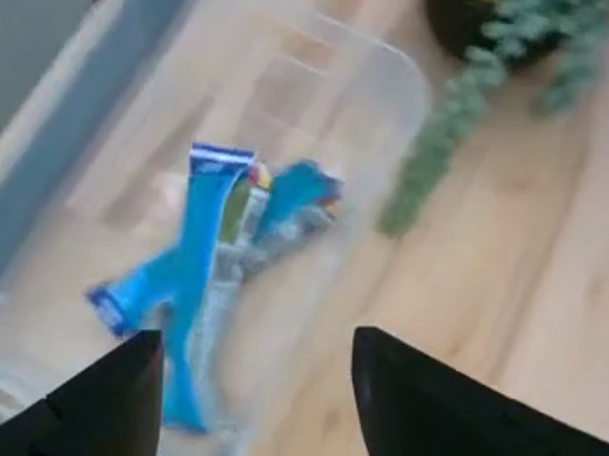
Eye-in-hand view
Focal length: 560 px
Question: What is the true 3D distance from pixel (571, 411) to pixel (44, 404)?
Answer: approximately 28.0 cm

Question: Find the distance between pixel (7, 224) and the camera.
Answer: approximately 27.6 cm

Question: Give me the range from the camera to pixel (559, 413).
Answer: approximately 28.7 cm

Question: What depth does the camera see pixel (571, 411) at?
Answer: approximately 28.9 cm

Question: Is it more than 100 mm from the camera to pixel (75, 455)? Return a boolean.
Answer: false

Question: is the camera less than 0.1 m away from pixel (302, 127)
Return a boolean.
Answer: false

